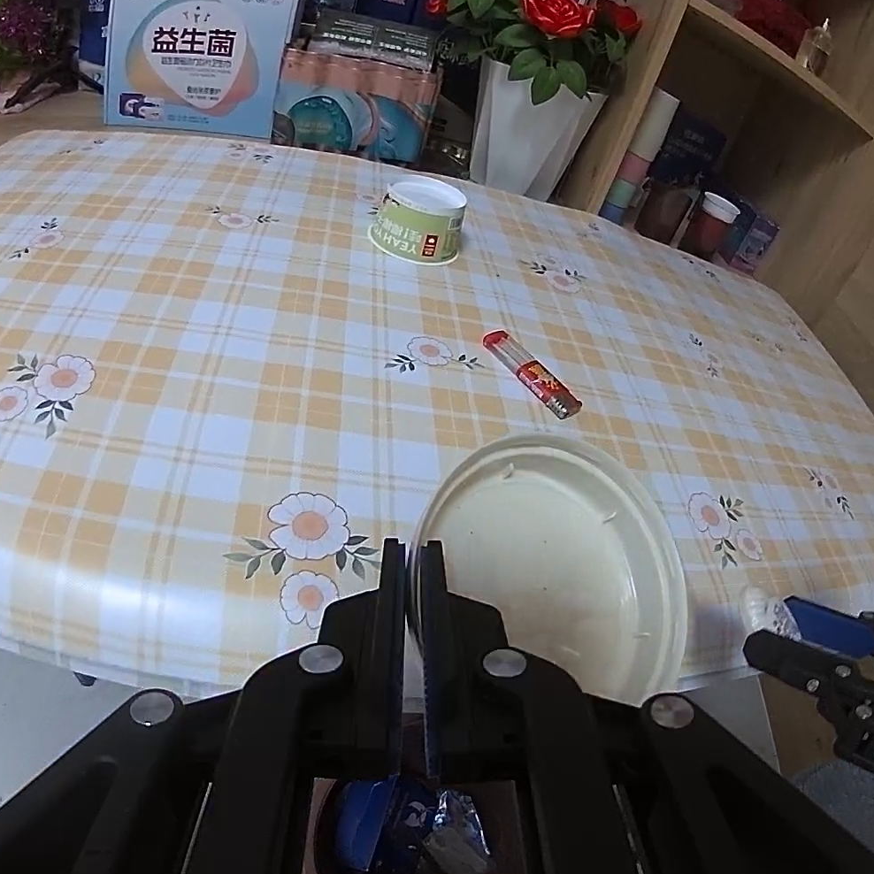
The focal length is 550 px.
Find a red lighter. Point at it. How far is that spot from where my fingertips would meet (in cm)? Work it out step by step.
Where the fingertips would meet: pixel (407, 556), depth ≈ 13.1 cm
Red lighter: pixel (532, 384), depth ≈ 37.1 cm
Ahead = object depth - fingertip depth = 37.1 - 13.1 = 24.0 cm
Right of the fingertips ≈ 8.6 cm
Down from the fingertips ≈ -5.5 cm
Distance = √(ahead² + right² + down²) = √(24.0² + 8.6² + (-5.5)²) = 26.1 cm
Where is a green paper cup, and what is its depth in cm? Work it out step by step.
Position in the image: (419, 233)
Edges: (377, 209), (462, 228)
Size in pixels = √((462 - 377)² + (228 - 209)²) = 87 px
Actual size ≈ 7.6 cm
Depth = focal length × actual size / size in pixels = 550 × 7.6 / 87 = 48.0 cm
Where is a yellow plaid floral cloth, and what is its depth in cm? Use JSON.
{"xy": [148, 375], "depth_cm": 29.6}
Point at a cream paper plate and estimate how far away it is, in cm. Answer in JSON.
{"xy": [563, 570], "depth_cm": 14.7}
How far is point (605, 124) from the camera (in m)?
0.639
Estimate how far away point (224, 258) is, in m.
0.397
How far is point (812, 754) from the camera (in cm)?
60.1
